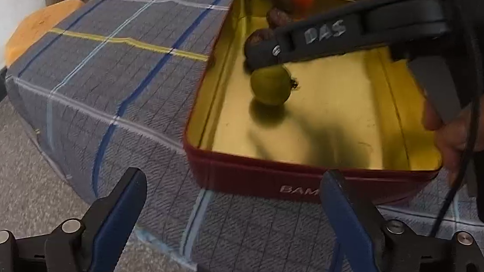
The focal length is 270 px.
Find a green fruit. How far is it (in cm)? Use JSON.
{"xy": [273, 84], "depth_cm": 21.9}
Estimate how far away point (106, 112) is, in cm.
23.8
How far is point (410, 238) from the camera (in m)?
0.060
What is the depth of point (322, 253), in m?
0.152
